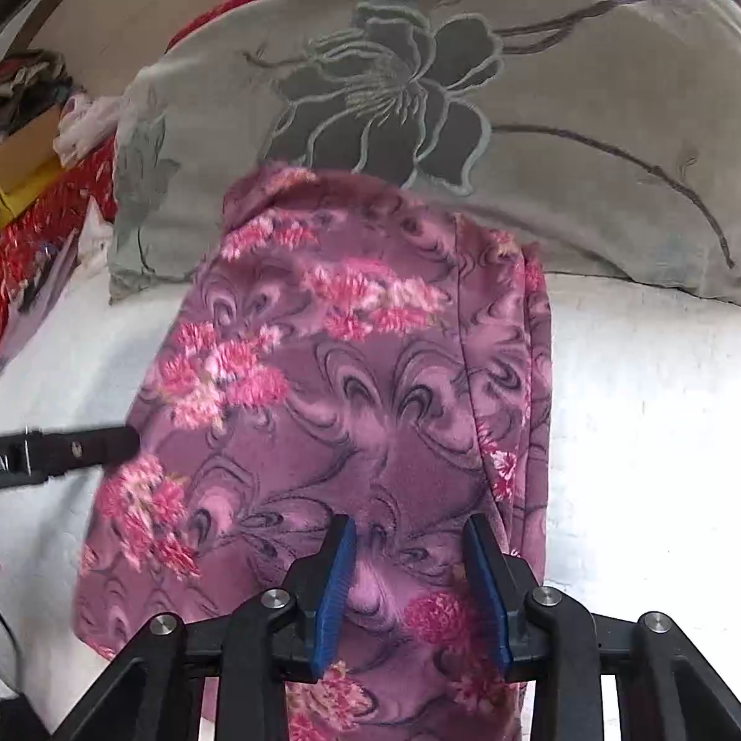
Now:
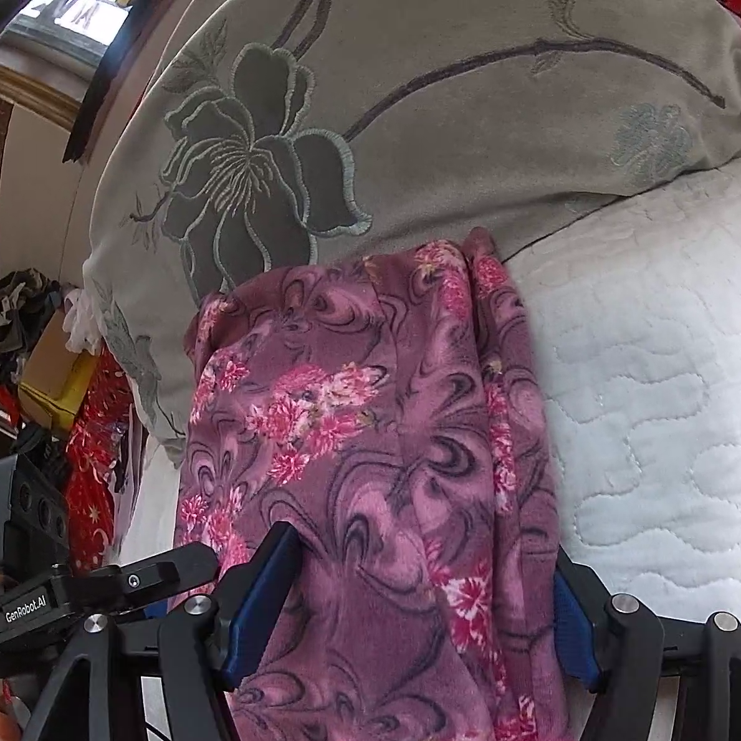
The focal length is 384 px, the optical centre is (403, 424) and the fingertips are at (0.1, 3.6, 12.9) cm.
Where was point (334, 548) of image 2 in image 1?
[391, 404]
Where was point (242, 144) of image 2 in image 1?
[409, 72]
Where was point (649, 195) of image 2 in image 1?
[648, 288]
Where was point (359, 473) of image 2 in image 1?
[429, 357]
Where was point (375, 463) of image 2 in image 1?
[443, 355]
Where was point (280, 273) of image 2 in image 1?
[379, 182]
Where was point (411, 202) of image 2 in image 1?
[506, 199]
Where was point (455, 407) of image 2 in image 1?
[513, 346]
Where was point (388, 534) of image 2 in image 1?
[449, 407]
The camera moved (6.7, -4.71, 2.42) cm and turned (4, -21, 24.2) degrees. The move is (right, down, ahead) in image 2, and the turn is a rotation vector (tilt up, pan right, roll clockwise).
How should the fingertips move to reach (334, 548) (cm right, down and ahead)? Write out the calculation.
In image 1: (391, 404)
Lens distortion: small
Without the rotation = (391, 404) rotated by (-4, 21, -24.2) degrees = (530, 406)
Disparity in x = 530 - 334 = 196 px
Pixels from centre = 530 - 403 = 127 px
Depth = (focal length * move right - pixels from centre * move ahead) / disparity = (384 * 6.7 - 127 * 2.42) / 196 = (2572.8 - 307.34) / 196 = 2265.46 / 196 = 11.6 cm
Right of the camera ~ -2.2 cm
Down from the camera ~ 3.9 cm
From the fingertips = (right, down, depth) - fingertips = (-2.2, 3.9, 11.6) - (0.1, 3.6, 12.9) = (-2.3, 0.3, -1.3) cm
Between the fingers? maybe
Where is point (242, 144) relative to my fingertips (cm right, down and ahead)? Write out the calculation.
In image 1: (409, 72)
Lens distortion: large, but it mostly cancels out here
Without the rotation = (409, 72) rotated by (-4, 21, -24.2) degrees = (410, 115)
Disparity in x = 410 - 242 = 168 px
Pixels from centre = 410 - 403 = 7 px
Depth = (focal length * move right - pixels from centre * move ahead) / disparity = (384 * 6.7 - 7 * 2.42) / 168 = (2572.8 - 16.94) / 168 = 2555.86 / 168 = 15.2 cm
Right of the camera ~ -8.7 cm
Down from the camera ~ -15.1 cm
From the fingertips = (right, down, depth) - fingertips = (-8.7, -15.1, 15.2) - (0.1, 3.6, 12.9) = (-8.8, -18.7, 2.3) cm
Between the fingers? no
